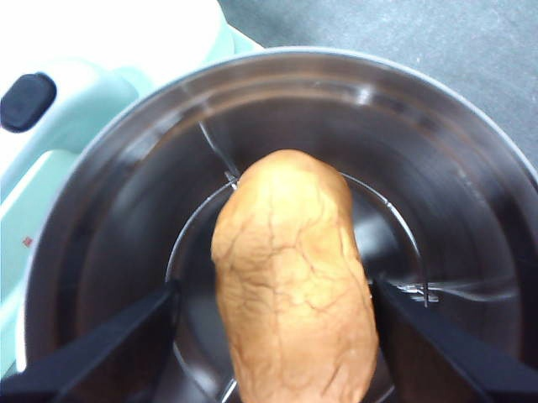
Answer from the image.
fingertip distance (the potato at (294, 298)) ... 2.9cm
